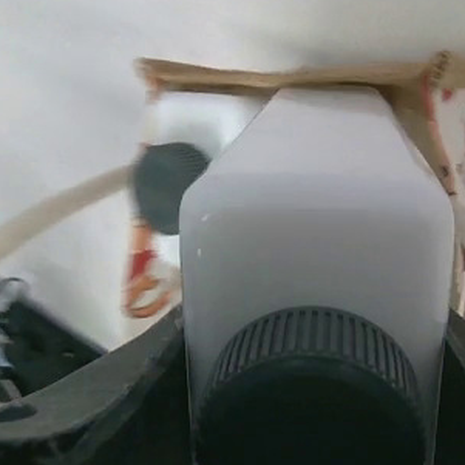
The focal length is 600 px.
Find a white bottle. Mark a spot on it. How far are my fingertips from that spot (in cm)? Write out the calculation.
Where the fingertips would meet: pixel (314, 299), depth ≈ 14.9 cm
White bottle: pixel (320, 220), depth ≈ 10.3 cm
Forward = object depth − fingertip depth = 10.3 − 14.9 = -4.6 cm
Right of the fingertips ≈ 0.1 cm
Down from the fingertips ≈ -1.9 cm
Straight-line distance = √(forward² + right² + down²) = √((-4.6)² + 0.1² + (-1.9)²) = 5.0 cm
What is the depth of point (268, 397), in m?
0.092
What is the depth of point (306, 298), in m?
0.105
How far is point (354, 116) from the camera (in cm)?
16.8
